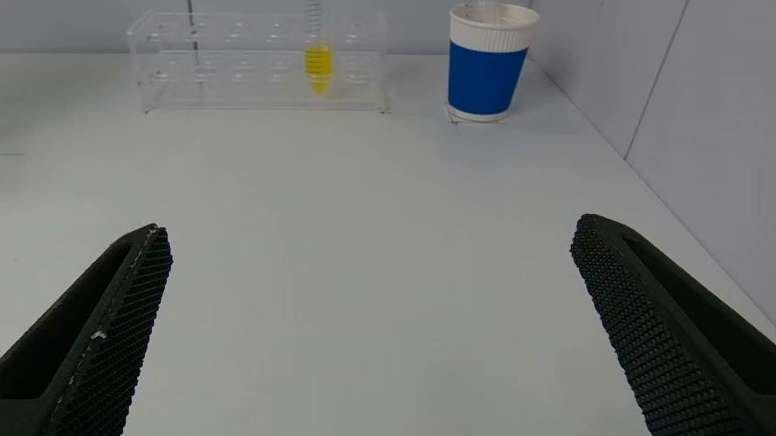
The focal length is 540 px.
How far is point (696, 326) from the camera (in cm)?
9.1
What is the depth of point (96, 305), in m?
0.099
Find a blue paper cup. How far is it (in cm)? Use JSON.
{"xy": [492, 27], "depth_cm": 44.1}
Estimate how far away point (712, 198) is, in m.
0.346
